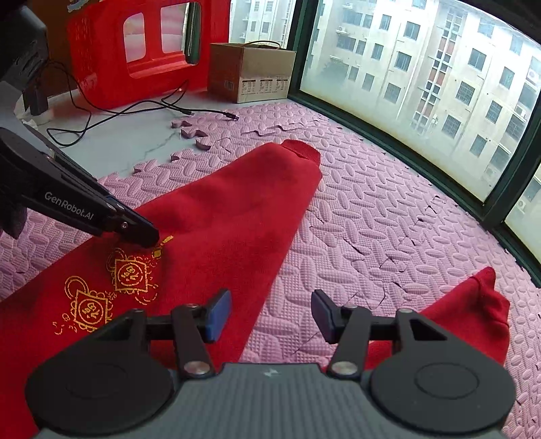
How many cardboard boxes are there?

There is one cardboard box.

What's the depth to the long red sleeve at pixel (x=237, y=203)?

About 23.9 cm.

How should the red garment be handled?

Pinch an edge gently, without snagging the embroidery

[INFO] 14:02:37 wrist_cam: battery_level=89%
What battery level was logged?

The logged battery level was 89%.

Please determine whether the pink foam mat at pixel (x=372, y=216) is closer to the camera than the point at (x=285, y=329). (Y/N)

N

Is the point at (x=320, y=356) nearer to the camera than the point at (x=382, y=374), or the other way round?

I'd say the point at (x=382, y=374).

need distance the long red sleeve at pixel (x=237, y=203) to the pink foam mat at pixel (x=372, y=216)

About 15.9 cm.

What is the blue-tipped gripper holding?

Nothing, its jaws are open

